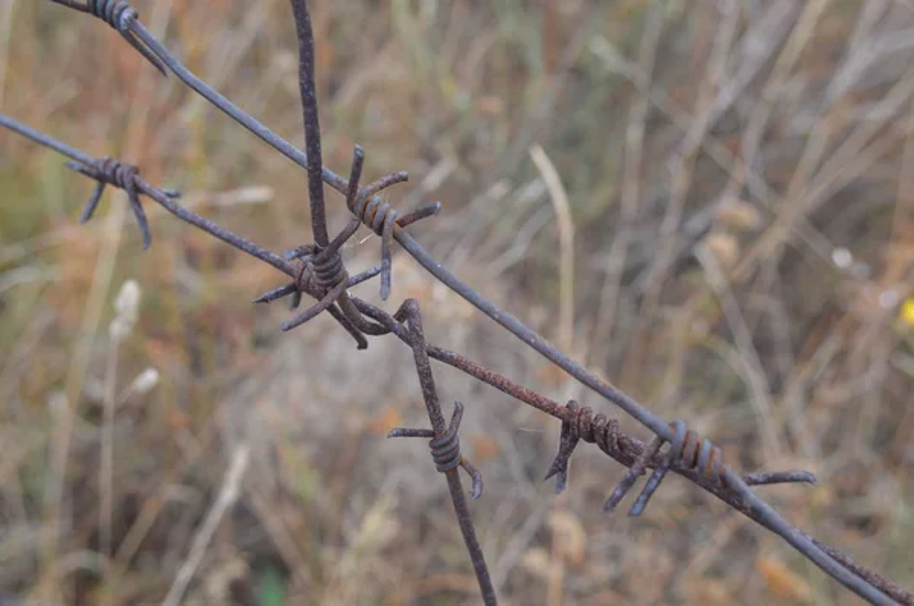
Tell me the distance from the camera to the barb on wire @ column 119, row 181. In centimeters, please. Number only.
32.1
